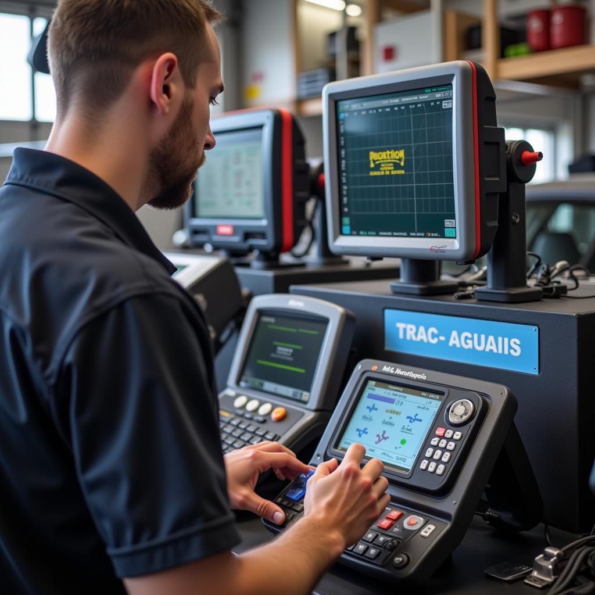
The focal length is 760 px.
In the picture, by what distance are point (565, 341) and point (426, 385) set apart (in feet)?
0.66

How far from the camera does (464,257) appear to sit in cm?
115

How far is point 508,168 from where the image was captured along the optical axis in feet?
3.88

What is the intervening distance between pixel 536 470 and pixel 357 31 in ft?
16.4

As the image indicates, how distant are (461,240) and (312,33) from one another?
5.52m

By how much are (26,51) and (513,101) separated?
4.07 meters

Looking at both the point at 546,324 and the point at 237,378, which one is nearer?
the point at 546,324

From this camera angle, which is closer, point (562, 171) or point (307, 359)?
point (307, 359)

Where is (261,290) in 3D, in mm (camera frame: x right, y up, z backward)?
(-87, 16, -1818)

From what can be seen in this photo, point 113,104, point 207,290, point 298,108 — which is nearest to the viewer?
point 113,104

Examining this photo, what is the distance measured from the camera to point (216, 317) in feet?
5.59

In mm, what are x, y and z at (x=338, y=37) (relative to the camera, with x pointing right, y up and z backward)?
(295, 1870, -5434)

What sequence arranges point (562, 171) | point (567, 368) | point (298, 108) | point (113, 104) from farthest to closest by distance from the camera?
point (562, 171)
point (298, 108)
point (567, 368)
point (113, 104)

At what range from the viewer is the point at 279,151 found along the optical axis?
1.76m

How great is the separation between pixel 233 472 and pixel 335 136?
639mm

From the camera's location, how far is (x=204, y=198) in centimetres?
207

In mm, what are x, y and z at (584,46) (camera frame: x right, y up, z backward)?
(1439, 1258, -3783)

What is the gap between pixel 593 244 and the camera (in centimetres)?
260

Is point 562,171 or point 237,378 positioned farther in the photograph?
point 562,171

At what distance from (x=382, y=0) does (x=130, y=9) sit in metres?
4.79

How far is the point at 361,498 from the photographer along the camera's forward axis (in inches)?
35.7

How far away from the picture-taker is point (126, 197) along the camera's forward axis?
85cm

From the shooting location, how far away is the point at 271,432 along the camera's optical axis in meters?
1.31
